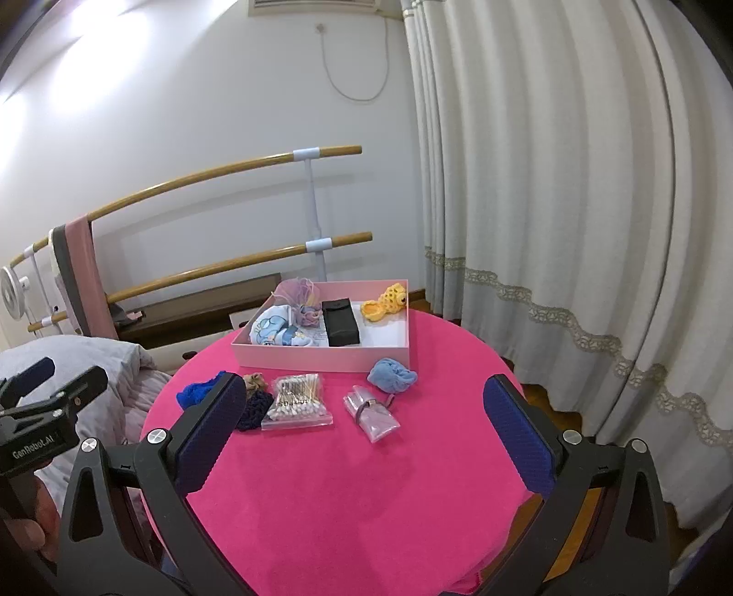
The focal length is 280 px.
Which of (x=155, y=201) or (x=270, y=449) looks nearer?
(x=270, y=449)

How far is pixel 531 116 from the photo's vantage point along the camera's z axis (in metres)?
0.779

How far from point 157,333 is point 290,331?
4.161 ft

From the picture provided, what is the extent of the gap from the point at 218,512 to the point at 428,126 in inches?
66.91

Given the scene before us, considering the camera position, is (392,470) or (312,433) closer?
(392,470)

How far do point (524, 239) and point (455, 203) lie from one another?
48.0 cm

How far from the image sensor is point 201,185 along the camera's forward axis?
1276mm

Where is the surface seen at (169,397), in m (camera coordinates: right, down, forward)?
(-0.313, 0.163, 0.355)

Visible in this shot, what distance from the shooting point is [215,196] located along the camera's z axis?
1332 millimetres

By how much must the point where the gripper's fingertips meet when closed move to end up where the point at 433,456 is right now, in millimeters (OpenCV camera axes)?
(73, 135, 133)

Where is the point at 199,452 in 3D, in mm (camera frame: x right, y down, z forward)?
(-51, 48, 67)

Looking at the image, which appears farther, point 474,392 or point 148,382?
point 148,382

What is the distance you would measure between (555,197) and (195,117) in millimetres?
1706

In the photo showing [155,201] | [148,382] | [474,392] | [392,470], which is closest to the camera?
[392,470]

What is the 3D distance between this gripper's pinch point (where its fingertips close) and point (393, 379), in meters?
0.226

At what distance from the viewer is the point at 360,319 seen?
0.535 m

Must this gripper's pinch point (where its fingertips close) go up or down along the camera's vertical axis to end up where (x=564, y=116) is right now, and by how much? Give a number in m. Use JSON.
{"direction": "up", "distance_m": 0.643}

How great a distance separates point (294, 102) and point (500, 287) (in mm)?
1432

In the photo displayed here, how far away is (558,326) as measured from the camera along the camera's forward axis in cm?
93.7

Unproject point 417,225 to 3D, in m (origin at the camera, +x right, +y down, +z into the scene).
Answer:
(0.363, -0.479, 1.871)

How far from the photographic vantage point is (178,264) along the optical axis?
1395 millimetres

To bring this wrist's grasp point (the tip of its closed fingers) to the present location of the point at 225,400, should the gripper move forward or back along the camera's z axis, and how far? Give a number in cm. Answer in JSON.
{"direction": "back", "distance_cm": 4.1}

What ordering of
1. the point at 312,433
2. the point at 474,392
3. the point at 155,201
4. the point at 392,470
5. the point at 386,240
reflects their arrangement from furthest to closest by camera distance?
the point at 386,240 → the point at 155,201 → the point at 474,392 → the point at 312,433 → the point at 392,470

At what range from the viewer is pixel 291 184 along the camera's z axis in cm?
145.7

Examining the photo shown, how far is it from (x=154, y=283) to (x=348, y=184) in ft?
3.961

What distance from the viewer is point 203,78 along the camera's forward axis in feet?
3.251

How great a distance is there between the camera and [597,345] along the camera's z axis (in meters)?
0.740
